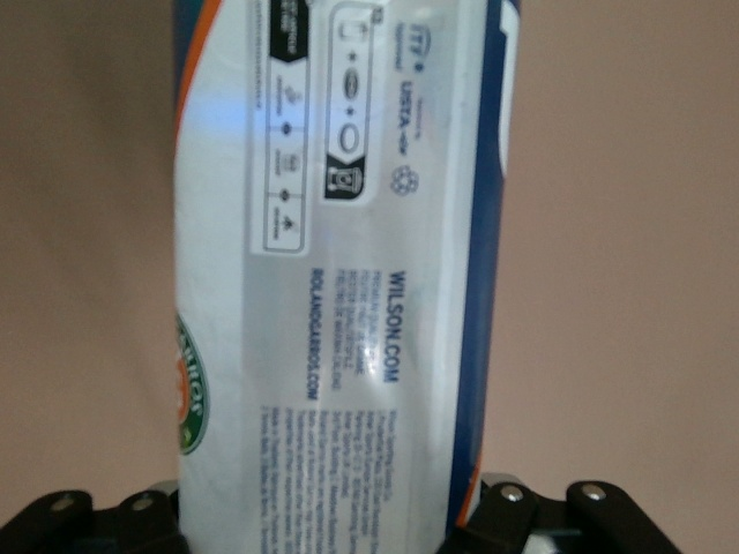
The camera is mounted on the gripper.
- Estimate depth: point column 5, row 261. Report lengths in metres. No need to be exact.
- 0.27 m
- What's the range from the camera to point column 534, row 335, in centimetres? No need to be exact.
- 32 cm
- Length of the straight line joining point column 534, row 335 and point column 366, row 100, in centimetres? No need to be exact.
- 28 cm
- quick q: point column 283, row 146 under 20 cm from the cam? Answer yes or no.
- yes
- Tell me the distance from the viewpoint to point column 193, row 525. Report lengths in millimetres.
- 89 mm
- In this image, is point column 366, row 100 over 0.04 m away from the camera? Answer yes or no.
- yes
